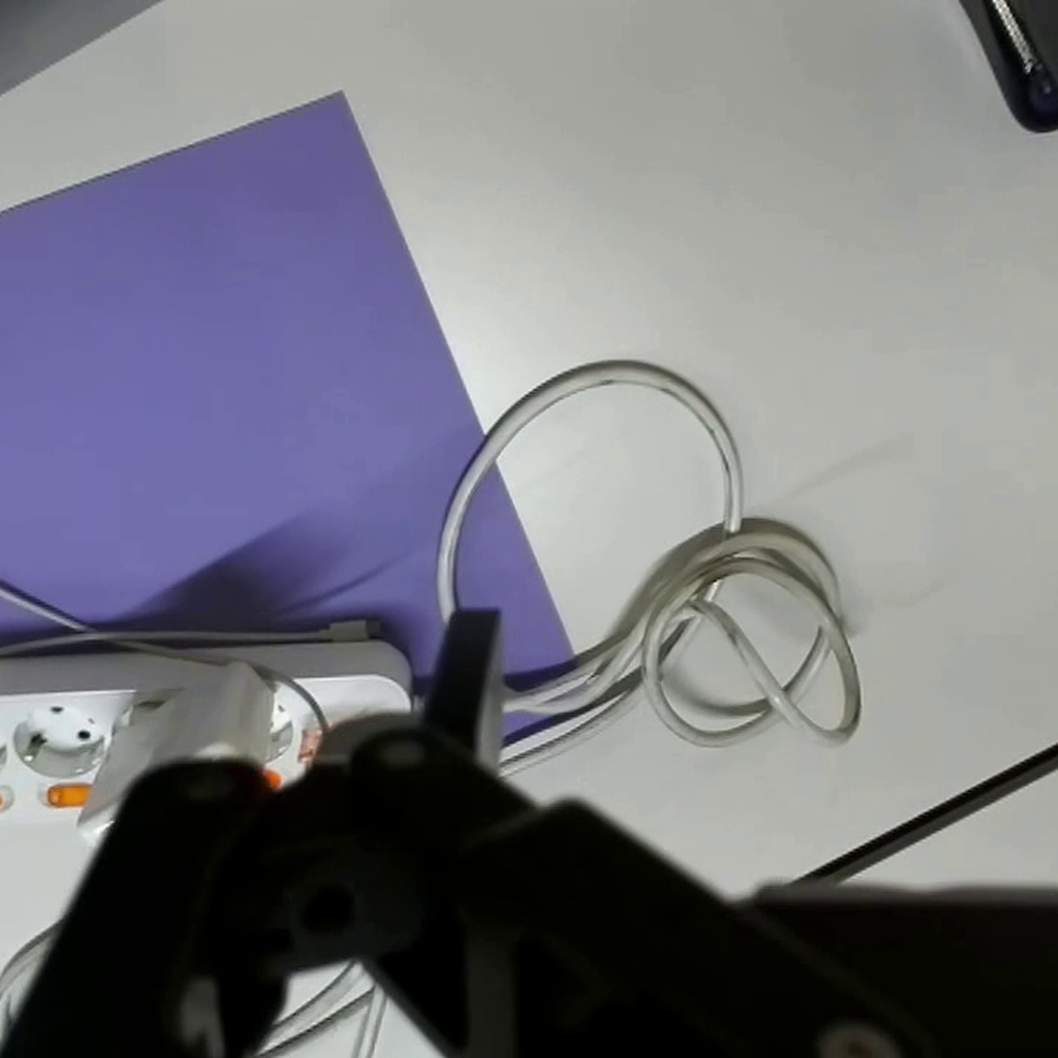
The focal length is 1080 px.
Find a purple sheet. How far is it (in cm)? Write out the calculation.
Pixel: (150, 381)
Endpoints: (48, 196), (209, 628)
Size in pixels = √((209 - 48)² + (628 - 196)²) = 461 px
True size ≈ 20.5 cm
Depth = focal length × true size / size in pixels = 1080 × 20.5 / 461 = 48.0 cm
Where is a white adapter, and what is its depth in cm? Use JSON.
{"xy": [184, 735], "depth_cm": 44.7}
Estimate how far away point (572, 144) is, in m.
0.47
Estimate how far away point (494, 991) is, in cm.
9.8
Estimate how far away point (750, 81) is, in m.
0.47
